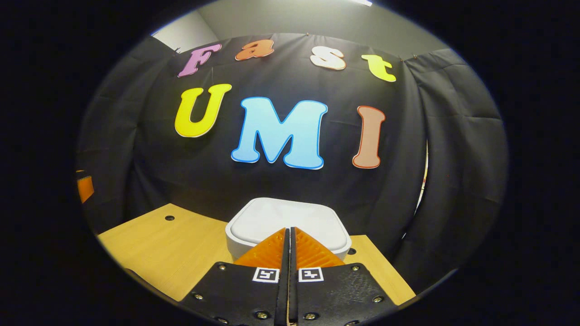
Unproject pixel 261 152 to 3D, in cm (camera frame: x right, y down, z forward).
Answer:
(-11.1, -6.2, 52.2)

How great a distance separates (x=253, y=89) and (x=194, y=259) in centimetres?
76.4

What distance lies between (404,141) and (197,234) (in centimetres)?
105.1

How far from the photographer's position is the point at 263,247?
0.340 ft

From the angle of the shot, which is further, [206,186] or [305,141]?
[206,186]

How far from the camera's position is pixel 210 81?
0.511 m

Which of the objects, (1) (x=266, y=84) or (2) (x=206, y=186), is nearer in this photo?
(1) (x=266, y=84)

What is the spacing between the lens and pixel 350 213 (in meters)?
0.593

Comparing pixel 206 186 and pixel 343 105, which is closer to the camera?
pixel 343 105

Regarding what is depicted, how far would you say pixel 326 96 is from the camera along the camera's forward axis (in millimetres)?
516

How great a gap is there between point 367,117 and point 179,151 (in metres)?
0.888

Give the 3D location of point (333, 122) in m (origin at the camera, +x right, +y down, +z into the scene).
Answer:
(0.164, -0.200, 0.524)

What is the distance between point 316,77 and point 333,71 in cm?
10.4

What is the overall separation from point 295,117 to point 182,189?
67.2 cm

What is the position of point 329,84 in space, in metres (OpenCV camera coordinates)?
(0.163, -0.409, 0.514)

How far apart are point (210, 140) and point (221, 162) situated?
121 millimetres

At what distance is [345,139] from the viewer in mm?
536

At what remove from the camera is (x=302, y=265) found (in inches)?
3.05

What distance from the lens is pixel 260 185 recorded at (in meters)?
0.556

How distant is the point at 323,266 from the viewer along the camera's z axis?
0.074 m

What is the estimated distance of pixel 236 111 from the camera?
1.715 feet
